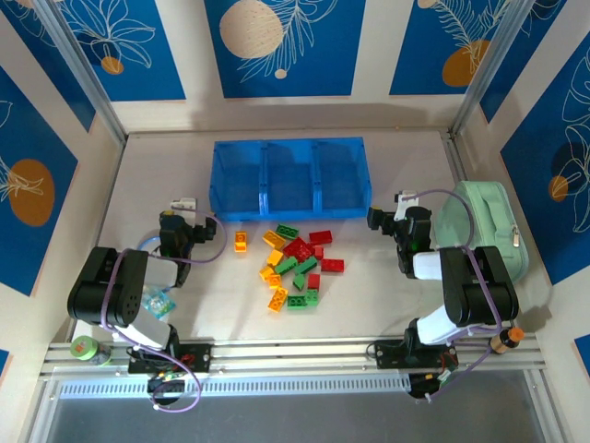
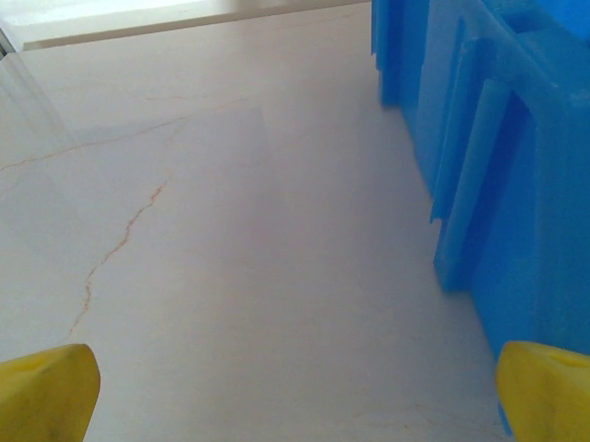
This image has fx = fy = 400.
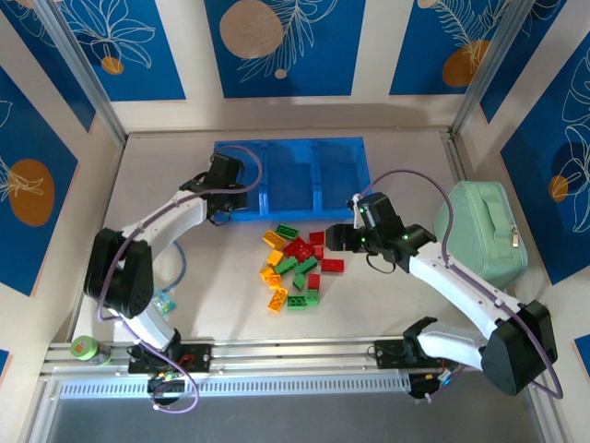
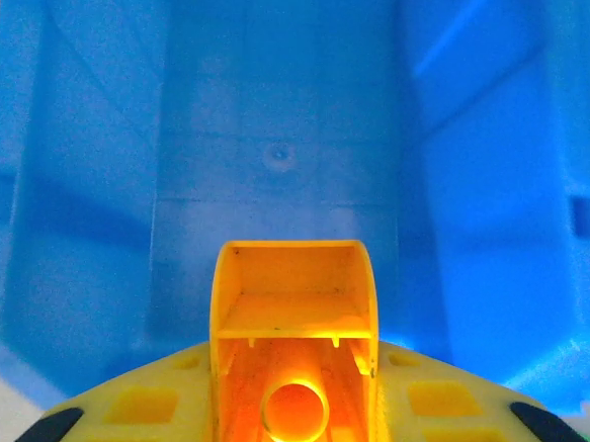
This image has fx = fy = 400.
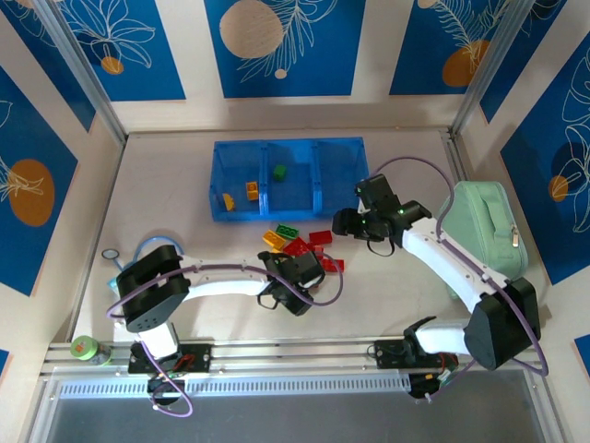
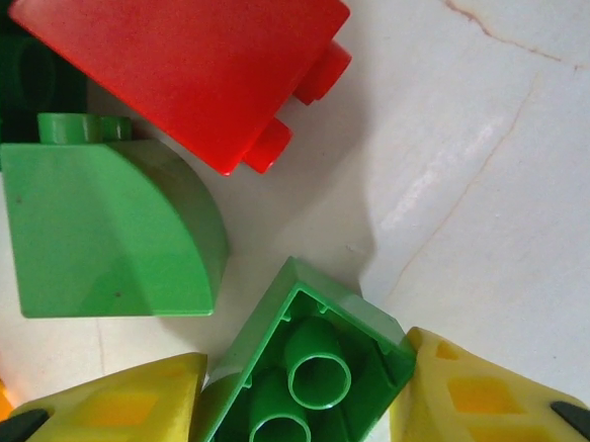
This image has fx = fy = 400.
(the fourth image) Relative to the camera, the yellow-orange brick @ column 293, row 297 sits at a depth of 9.6 centimetres.
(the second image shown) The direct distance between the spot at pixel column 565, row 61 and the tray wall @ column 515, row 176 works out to 3.7 centimetres.
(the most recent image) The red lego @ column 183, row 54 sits 5.7 centimetres from the camera.
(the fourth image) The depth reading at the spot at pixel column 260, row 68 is 21.0 centimetres.
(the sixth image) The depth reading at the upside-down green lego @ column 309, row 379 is 9.1 centimetres.
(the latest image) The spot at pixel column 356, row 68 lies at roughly 9.0 centimetres from the camera.
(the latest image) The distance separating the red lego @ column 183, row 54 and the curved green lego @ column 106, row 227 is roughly 2.9 centimetres.
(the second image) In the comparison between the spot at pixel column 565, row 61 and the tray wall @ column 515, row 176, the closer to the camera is the spot at pixel column 565, row 61.
